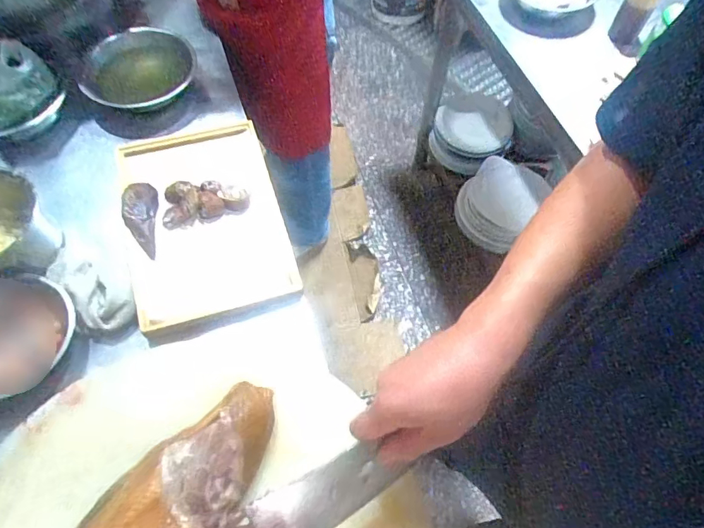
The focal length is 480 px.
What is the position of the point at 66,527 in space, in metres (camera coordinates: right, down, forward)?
(-0.272, 0.251, 0.456)

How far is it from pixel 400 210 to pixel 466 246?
0.241 m

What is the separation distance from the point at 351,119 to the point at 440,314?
63.3cm

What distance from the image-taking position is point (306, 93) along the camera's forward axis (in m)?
1.232

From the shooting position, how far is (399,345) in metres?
1.409

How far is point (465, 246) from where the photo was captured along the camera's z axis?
4.990ft

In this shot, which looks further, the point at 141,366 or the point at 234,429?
the point at 141,366

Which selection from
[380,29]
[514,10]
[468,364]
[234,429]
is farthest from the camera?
[380,29]

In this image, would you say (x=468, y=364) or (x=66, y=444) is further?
(x=66, y=444)

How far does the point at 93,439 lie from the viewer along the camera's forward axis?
493 millimetres

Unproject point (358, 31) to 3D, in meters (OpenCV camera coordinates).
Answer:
(0.015, -0.537, 1.108)

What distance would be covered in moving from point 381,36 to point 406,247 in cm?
62.0

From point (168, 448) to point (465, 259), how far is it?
1.198 metres

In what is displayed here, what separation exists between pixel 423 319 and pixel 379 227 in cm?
31.9

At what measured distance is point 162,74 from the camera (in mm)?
987

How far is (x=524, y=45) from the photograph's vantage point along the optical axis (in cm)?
107.3

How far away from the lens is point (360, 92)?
4.272 feet

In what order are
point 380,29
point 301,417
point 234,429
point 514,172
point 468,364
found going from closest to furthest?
point 468,364 → point 234,429 → point 301,417 → point 380,29 → point 514,172

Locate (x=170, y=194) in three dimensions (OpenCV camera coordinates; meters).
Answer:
(-0.280, -0.108, 0.739)

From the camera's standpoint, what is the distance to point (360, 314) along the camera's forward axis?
1.422 m

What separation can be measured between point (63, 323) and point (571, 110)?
121.2cm

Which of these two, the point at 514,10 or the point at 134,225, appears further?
the point at 514,10

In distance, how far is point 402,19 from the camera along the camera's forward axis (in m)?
1.310
